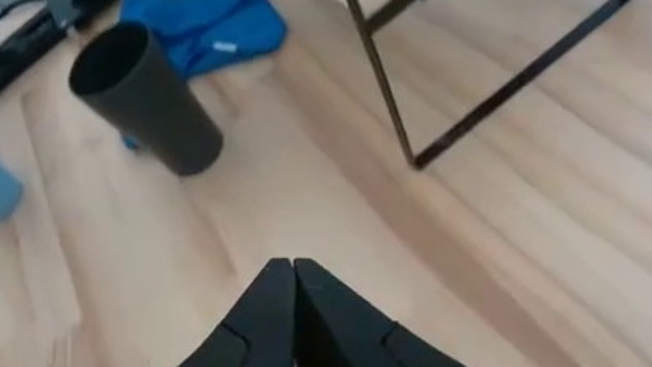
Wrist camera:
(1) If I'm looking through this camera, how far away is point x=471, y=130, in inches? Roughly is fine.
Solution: Depth: 16in.
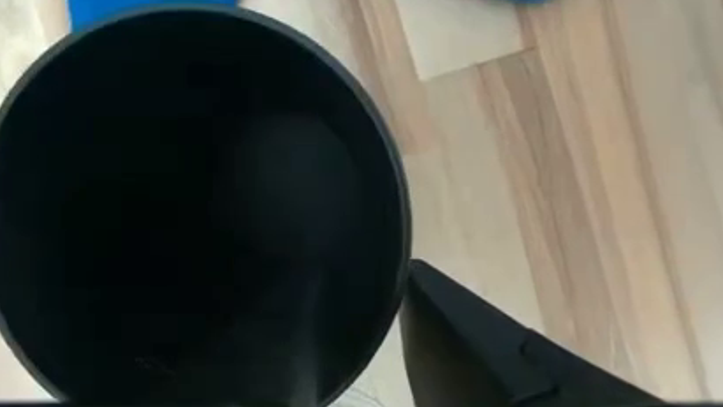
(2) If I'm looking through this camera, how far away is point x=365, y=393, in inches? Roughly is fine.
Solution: Depth: 9in.
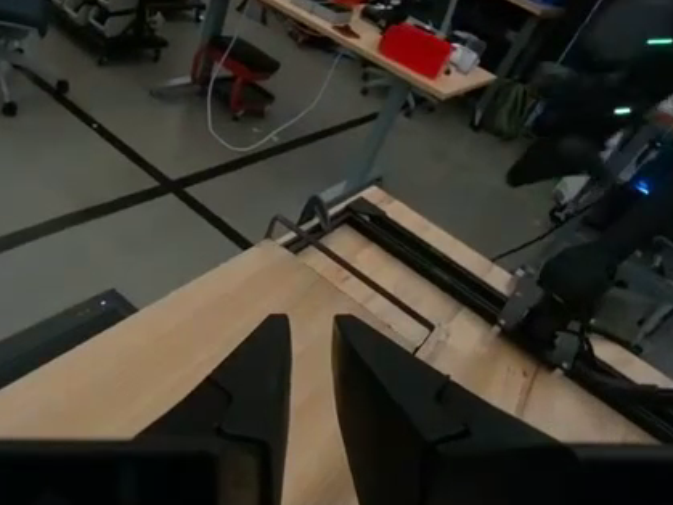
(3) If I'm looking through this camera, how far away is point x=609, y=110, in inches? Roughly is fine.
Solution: Depth: 23in.
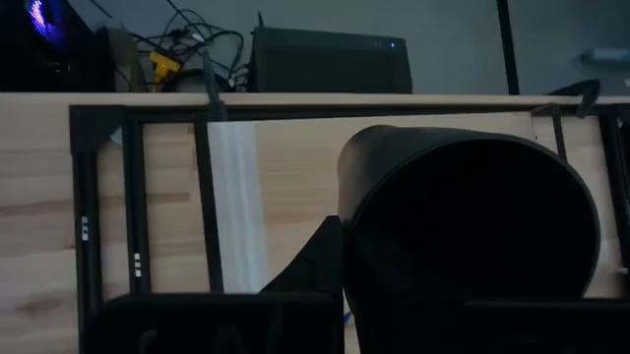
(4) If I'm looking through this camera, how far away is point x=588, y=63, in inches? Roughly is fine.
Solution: Depth: 76in.
